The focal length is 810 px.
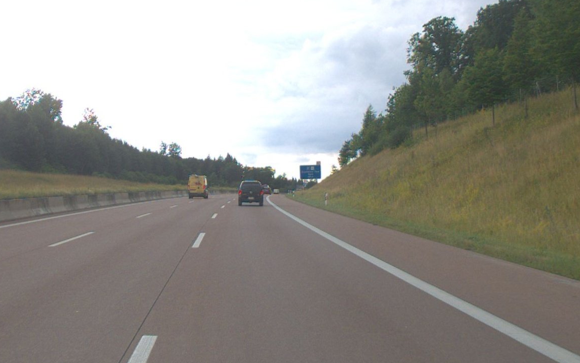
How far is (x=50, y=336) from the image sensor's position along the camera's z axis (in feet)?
26.1

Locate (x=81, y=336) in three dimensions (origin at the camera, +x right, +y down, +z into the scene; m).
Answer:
(-2.08, 1.47, 7.97)

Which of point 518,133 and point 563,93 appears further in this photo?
point 563,93

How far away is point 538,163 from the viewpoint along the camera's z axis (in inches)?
1407

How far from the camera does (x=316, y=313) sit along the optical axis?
32.4 ft

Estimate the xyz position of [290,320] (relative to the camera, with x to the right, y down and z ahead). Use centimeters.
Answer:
(0, 151, 929)

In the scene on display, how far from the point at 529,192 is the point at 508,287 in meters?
17.8

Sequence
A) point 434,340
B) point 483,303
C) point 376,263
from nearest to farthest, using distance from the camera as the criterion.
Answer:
point 434,340, point 483,303, point 376,263

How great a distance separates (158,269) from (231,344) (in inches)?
267

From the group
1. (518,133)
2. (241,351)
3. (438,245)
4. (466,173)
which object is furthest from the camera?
(518,133)

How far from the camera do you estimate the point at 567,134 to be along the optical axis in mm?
39457

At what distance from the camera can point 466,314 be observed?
33.0 feet

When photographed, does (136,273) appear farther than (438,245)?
No

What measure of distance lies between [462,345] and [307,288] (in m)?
4.32

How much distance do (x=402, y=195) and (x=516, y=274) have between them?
32208 millimetres

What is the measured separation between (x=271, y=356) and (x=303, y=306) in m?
2.94

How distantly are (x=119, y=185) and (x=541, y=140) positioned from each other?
39.7m

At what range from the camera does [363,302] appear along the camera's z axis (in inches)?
424

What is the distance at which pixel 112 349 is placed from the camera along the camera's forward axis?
747cm

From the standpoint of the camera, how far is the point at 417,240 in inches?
921

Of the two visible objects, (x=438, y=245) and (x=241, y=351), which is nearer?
(x=241, y=351)

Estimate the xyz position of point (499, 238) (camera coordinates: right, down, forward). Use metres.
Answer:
(5.84, 1.53, 23.33)

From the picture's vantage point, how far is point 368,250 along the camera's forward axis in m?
19.3
